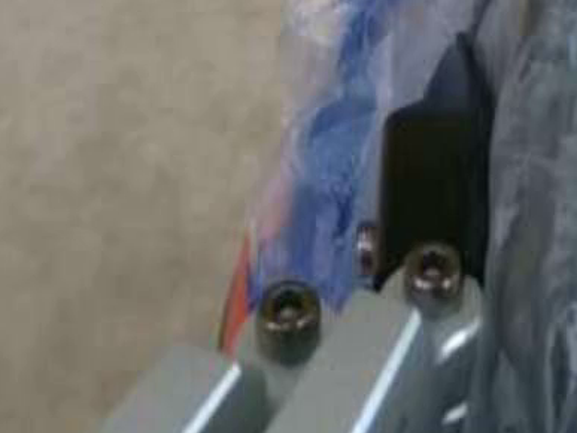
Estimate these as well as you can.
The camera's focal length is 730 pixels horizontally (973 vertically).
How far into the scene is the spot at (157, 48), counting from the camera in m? Looks like 0.580 m.
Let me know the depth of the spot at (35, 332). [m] That's 0.502 m.
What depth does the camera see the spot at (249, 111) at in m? I'd say 0.588 m.
